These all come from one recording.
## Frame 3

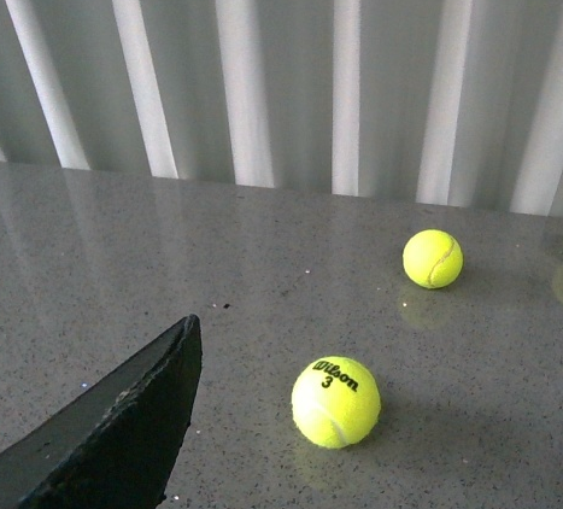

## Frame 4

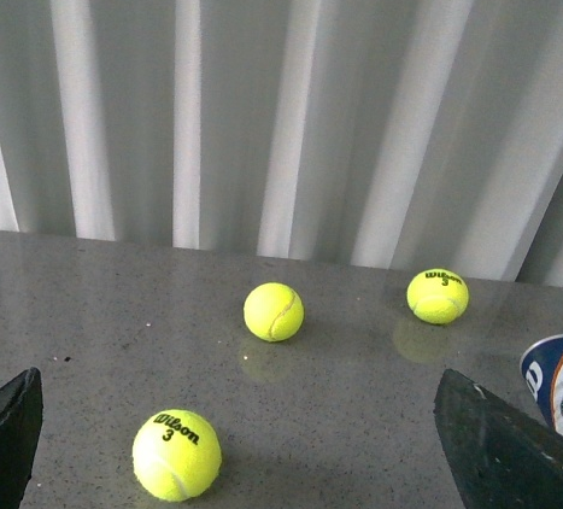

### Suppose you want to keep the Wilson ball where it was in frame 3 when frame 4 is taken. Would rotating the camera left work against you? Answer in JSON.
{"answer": "no"}

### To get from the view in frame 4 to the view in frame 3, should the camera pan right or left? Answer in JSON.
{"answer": "left"}

